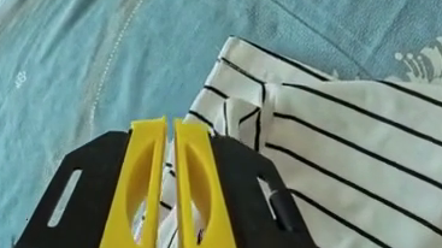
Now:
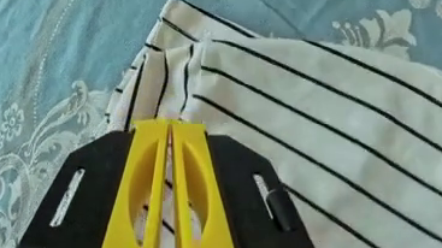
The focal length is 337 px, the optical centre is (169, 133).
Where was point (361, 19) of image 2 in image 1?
[423, 48]
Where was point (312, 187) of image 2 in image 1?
[394, 233]
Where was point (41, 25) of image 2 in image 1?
[86, 71]
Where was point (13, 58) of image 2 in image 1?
[60, 106]
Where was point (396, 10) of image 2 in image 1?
out of view
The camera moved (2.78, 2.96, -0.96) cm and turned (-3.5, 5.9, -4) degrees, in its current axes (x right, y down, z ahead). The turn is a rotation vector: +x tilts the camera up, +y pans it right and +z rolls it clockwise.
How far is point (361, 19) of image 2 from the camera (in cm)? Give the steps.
In image 1: (423, 48)
Lens distortion: too large to triangulate
Estimated depth ≈ 26.9 cm
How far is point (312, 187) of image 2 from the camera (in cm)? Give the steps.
In image 1: (394, 233)
Lens distortion: too large to triangulate
Estimated depth ≈ 25.1 cm
